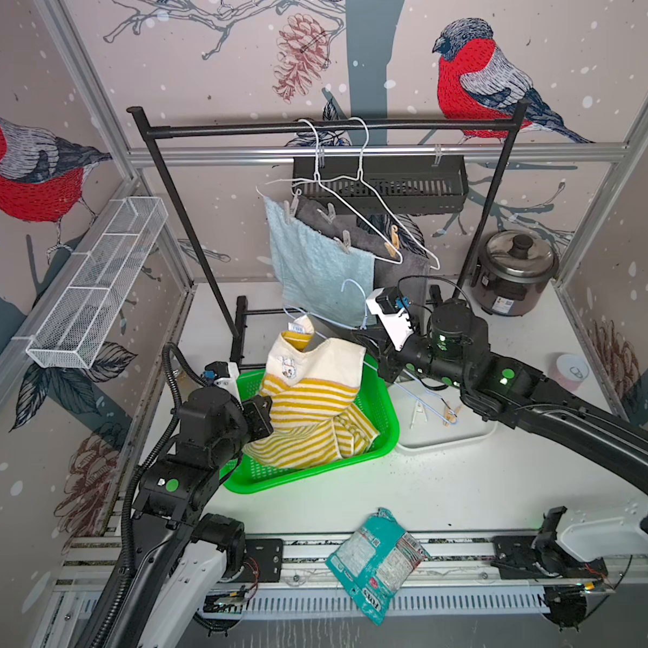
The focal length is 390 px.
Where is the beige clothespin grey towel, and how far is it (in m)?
(329, 217), 0.817 m
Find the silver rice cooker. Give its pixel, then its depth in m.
(515, 267), 1.016 m
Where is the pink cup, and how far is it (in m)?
(575, 369), 0.957 m
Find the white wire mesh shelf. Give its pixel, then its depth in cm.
(87, 307), 75.5 cm
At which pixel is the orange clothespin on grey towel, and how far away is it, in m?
(393, 234), 0.744 m
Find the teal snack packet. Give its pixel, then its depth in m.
(380, 560), 0.718 m
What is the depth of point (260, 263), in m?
1.238
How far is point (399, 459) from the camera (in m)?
0.876
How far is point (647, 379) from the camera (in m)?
0.899
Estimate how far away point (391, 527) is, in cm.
78.1
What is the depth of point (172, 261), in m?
1.194
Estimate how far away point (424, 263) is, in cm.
72.6
